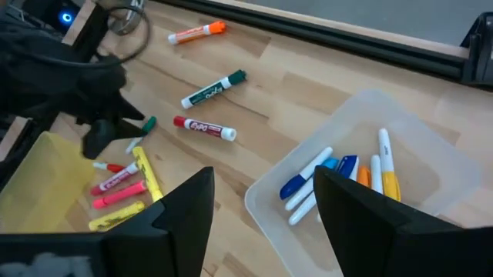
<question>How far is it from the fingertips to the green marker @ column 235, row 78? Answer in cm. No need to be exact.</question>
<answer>31 centimeters.</answer>
